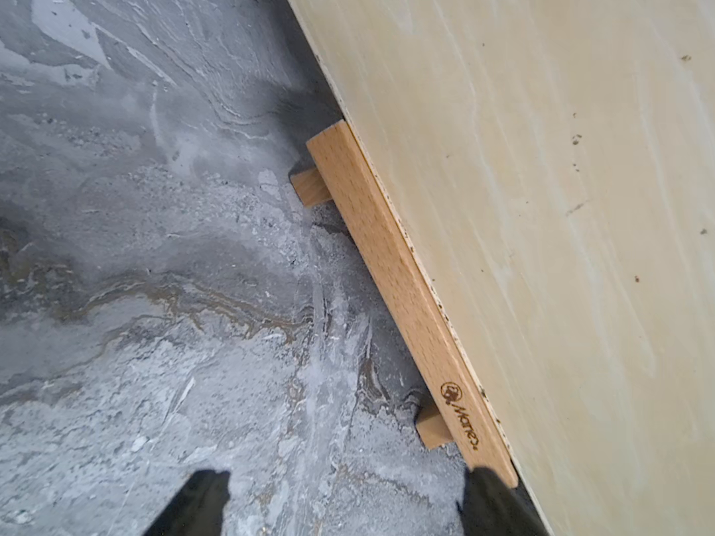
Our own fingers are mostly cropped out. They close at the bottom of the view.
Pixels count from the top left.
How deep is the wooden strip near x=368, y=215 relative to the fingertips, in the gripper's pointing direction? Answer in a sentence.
The fingertips would draw even with the wooden strip near x=368, y=215 after a forward move of 13.2 cm.
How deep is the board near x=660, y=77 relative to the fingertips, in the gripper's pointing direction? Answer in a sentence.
The fingertips would draw even with the board near x=660, y=77 after a forward move of 10.3 cm.
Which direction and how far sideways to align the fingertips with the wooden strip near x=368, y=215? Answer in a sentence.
Compared with the fingertips, the wooden strip near x=368, y=215 sits off to the side by 0.9 cm right.
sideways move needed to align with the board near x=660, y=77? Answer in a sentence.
The sideways correction needed to align the end effector with the board near x=660, y=77 is 11.0 cm right.
